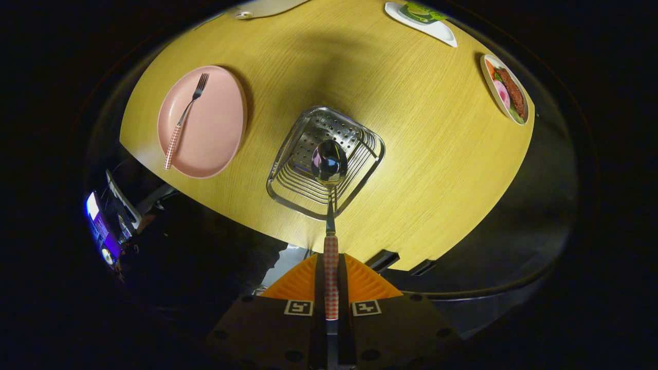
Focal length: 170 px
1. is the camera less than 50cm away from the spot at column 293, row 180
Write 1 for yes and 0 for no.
1
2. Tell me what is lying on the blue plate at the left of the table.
The plate is pink; a fork lies on it
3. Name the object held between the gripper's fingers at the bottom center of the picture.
It is a spoon with a checkered handle.
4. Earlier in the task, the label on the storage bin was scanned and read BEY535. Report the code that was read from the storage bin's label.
The storage bin's label read BEY535.
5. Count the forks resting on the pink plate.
Just one
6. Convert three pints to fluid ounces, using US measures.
48 fluid ounces
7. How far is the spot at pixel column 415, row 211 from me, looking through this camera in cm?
27.6cm.
